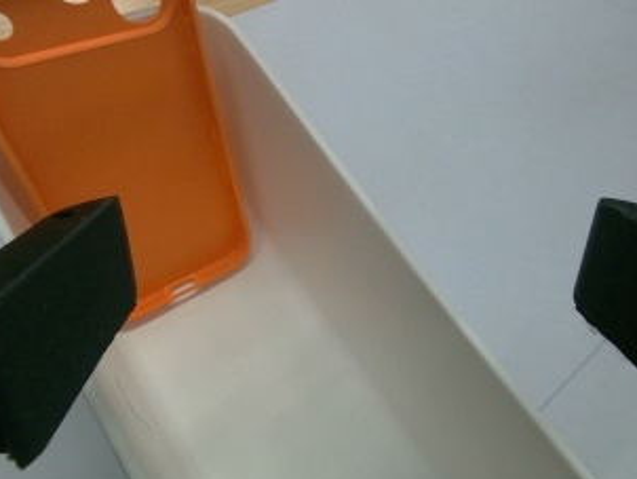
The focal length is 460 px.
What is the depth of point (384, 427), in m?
0.21
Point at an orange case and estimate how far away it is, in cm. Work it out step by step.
Location: (89, 89)
Endpoints: (10, 166), (207, 74)
Size in pixels = √((207 − 10)² + (166 − 74)²) = 217 px
True size ≈ 7.4 cm
Distance from the camera = focal length × true size ÷ size in pixels = 460 × 7.4 ÷ 217 = 15.7 cm
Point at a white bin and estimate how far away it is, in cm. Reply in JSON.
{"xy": [306, 391], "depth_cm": 20.7}
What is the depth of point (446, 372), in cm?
15.3
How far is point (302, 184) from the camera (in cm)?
17.4
